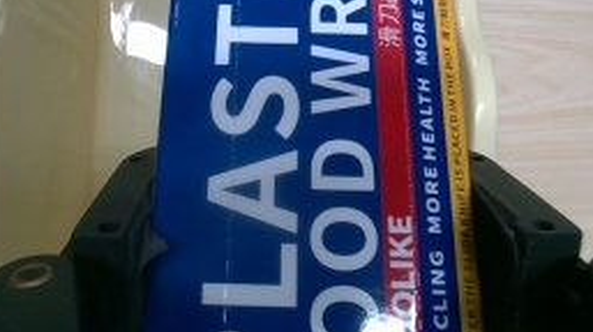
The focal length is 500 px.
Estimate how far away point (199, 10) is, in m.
0.096
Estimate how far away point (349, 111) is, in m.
0.090
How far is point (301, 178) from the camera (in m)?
0.086
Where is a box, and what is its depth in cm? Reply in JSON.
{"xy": [314, 323], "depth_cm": 7.9}
